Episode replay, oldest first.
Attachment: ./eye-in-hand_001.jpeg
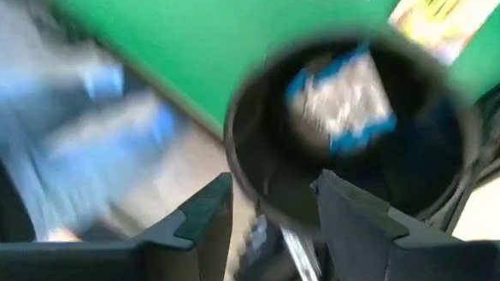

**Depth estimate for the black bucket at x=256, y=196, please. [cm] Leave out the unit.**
24.6

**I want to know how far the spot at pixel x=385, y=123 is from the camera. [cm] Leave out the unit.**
30.2

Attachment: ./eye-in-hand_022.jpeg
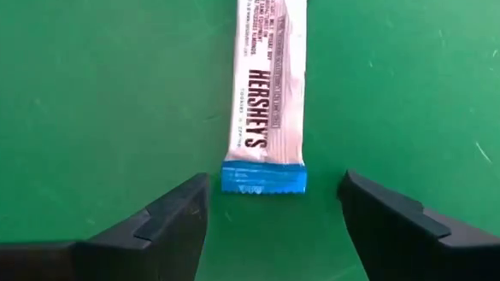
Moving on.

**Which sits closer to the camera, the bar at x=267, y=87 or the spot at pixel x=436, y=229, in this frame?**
spot at pixel x=436, y=229

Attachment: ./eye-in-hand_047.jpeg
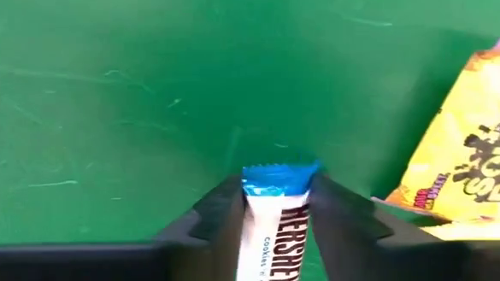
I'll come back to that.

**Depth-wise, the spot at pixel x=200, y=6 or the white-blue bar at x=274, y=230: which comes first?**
spot at pixel x=200, y=6

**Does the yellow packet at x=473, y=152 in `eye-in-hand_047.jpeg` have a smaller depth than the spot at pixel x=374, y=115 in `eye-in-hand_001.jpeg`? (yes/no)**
Yes.

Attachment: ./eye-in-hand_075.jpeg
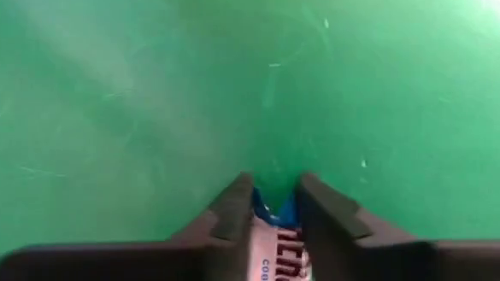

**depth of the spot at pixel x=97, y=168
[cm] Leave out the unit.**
11.7

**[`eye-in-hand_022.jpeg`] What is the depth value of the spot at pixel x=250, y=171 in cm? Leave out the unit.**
10.5

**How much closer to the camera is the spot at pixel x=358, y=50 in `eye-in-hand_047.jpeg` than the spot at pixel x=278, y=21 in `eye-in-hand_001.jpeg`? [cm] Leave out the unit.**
21.7

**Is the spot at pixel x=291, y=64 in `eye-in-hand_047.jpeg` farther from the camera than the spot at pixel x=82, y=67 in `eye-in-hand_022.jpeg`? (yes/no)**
No.

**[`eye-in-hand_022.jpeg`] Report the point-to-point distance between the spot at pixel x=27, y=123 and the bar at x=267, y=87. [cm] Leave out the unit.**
11.1

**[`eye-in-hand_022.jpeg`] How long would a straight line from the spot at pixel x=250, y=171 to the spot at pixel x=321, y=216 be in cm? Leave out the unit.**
3.3

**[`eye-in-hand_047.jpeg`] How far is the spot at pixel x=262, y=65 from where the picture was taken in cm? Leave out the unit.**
8.3

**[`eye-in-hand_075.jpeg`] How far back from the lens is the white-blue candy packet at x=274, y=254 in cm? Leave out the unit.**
9.9

